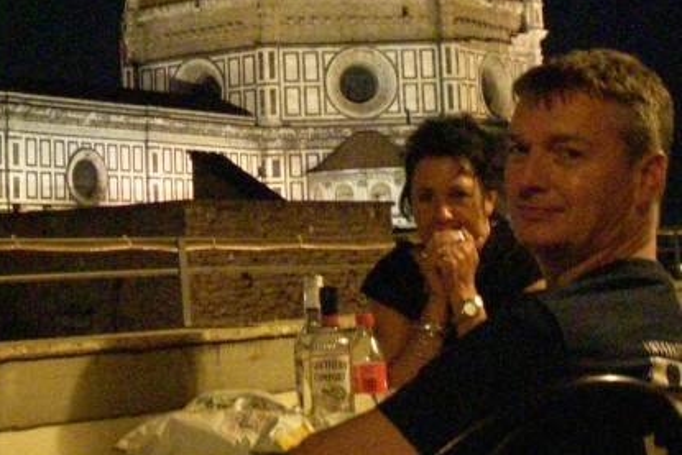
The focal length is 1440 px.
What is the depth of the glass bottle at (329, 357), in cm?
244.8
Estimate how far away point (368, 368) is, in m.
2.458
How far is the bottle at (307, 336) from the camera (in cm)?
253.7
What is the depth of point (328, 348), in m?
2.415
